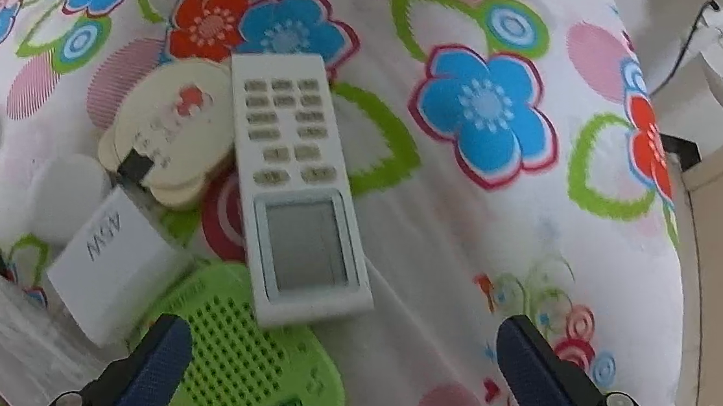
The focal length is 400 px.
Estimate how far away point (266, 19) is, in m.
0.21
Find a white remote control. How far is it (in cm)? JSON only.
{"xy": [292, 187], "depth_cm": 15.5}
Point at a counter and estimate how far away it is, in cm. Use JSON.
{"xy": [476, 284], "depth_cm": 16.7}
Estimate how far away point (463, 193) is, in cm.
17.9
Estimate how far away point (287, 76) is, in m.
0.17
